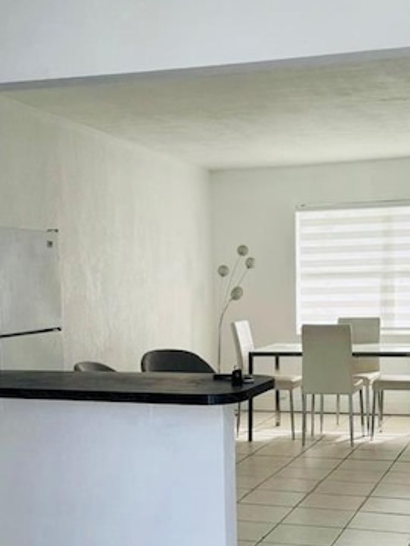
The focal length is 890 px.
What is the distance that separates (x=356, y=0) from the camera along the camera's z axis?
9.41 feet

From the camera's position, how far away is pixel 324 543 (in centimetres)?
403

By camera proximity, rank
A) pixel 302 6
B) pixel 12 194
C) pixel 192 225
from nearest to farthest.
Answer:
pixel 302 6
pixel 12 194
pixel 192 225

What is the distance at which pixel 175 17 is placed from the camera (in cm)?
308

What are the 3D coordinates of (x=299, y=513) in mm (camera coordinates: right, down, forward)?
(501, 1271, 4574)

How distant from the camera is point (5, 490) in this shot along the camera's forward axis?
332cm

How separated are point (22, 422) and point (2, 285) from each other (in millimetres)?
701

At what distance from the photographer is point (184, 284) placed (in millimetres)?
7869

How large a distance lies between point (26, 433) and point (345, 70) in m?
2.56

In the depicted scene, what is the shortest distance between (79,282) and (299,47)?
3.22 metres

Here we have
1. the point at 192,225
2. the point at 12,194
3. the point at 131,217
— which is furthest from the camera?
the point at 192,225

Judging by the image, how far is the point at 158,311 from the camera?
7.24m

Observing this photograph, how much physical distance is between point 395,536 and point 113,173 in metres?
3.44

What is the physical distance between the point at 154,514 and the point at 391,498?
219cm

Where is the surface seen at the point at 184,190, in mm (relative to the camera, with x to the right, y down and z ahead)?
(-176, -720, 7964)

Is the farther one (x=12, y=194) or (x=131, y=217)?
(x=131, y=217)

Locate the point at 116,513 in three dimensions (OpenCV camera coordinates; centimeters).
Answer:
(-32, 86, 313)

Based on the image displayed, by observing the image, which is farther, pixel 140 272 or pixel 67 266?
pixel 140 272

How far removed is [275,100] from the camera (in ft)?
17.7

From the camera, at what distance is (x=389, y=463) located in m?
5.83

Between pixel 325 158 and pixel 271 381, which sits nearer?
pixel 271 381

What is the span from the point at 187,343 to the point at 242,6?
5056 mm

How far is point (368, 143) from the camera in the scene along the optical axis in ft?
23.5
